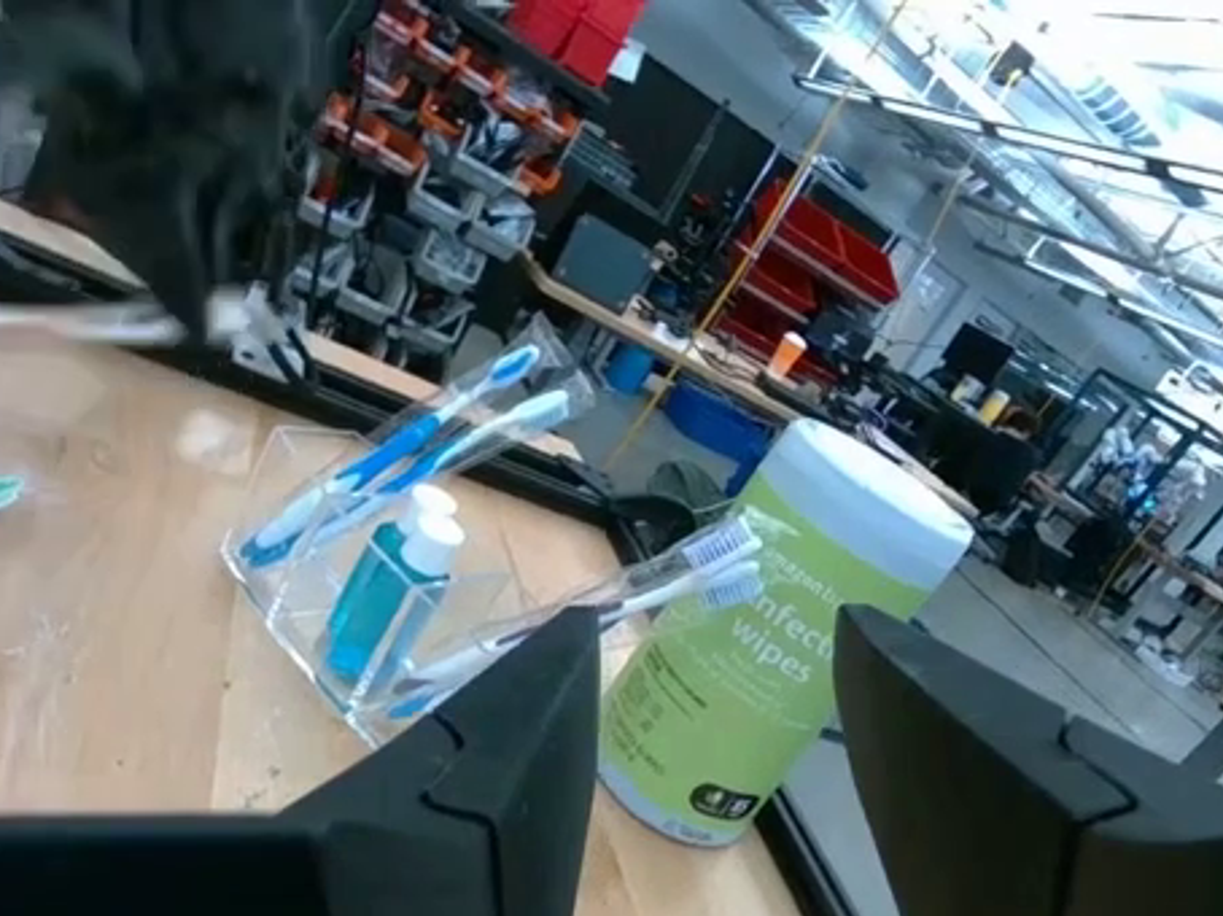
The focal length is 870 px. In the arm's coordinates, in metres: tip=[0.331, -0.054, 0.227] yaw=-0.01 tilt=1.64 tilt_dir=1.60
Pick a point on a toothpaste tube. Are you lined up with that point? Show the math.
Toothpaste tube: pixel (386, 591)
Spot straight below the gripper: below the picture
Offset right in the picture: about -0.056 m
Offset up in the picture: about 0.270 m
Picture right, in the arm's axes = (cos(yaw), sin(yaw)) = (cos(-0.01), sin(-0.01)) = (1.000, -0.010)
Picture up, in the arm's axes = (-sin(yaw), cos(yaw)) = (0.010, 1.000)
Move = offset right * picture right + offset up * picture up = -0.056 * (1.000, -0.010) + 0.270 * (0.010, 1.000) = (-0.053, 0.271) m
Goal = tip + move = (0.331, -0.054) + (-0.053, 0.271) = (0.278, 0.217) m
Distance to move = sqrt((-0.053)^2 + 0.271^2) = 0.276 m
Lined up (within 0.02 m)? 0.276 >= 0.02, so no
